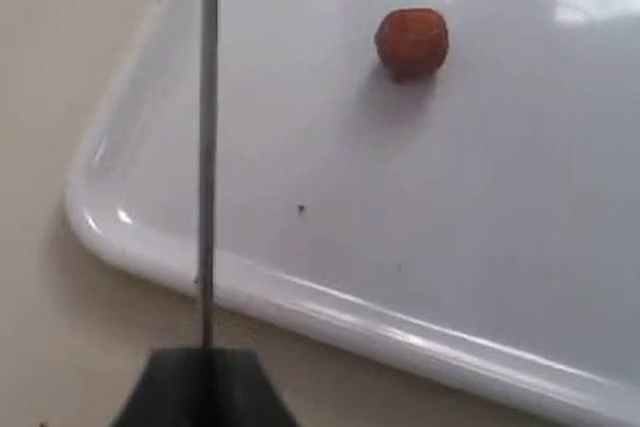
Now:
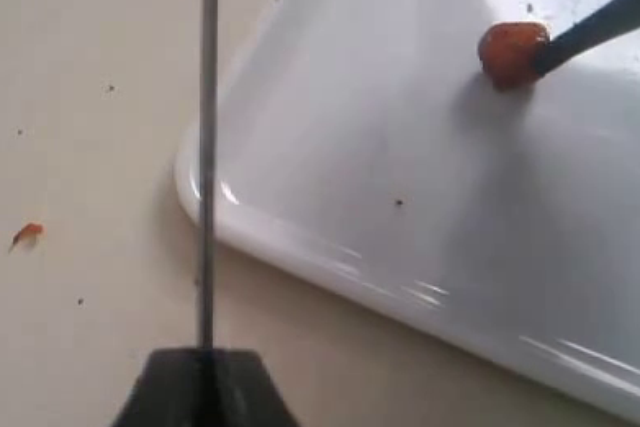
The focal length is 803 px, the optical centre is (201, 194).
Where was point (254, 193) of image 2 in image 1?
[153, 214]
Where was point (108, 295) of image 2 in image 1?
[7, 342]
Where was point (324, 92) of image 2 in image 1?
[219, 97]
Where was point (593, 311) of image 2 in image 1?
[505, 305]
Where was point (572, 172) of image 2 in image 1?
[475, 159]
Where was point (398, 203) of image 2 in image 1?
[300, 209]
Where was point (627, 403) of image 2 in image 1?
[545, 401]
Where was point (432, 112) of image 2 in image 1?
[331, 108]
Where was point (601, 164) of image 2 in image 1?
[504, 148]
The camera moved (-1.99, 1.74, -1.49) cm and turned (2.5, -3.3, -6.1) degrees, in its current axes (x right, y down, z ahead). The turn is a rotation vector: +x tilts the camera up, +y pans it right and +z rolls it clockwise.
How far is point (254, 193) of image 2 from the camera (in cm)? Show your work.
Same point in image 1: (153, 214)
Lens distortion: small
Without the rotation = (153, 214) rotated by (-2.5, 3.3, 6.1) degrees = (195, 246)
Disparity in x = 195 − 254 = -59 px
Pixels from centre = 195 − 201 = -6 px
Depth = (focal length × move right − pixels from centre × move ahead) ÷ disparity = (803 × (-1.99) − (-6) × (-1.49)) ÷ (-59) = (-1597.97 − 8.94) ÷ (-59) = -1606.91 ÷ (-59) = 27.2 cm
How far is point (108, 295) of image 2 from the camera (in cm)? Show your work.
Same point in image 1: (7, 342)
Lens distortion: small
Without the rotation = (7, 342) rotated by (-2.5, 3.3, 6.1) degrees = (37, 357)
Disparity in x = 37 − 108 = -71 px
Pixels from centre = 37 − 201 = -164 px
Depth = (focal length × move right − pixels from centre × move ahead) ÷ disparity = (803 × (-1.99) − (-164) × (-1.49)) ÷ (-71) = (-1597.97 − 244.36) ÷ (-71) = -1842.33 ÷ (-71) = 25.9 cm
